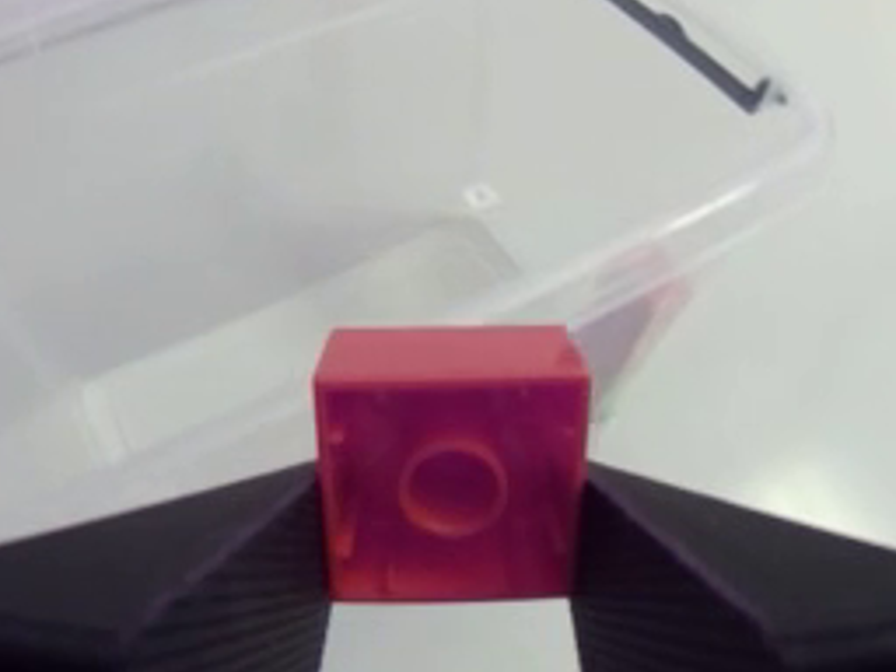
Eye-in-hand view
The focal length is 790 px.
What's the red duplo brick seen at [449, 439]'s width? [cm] Around 3.2 cm, I'd say.
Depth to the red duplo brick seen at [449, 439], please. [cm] About 9.2 cm from the camera.
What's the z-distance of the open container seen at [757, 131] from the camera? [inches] Approximately 9.8 in.
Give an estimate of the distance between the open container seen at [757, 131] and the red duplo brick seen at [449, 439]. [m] About 0.200 m.
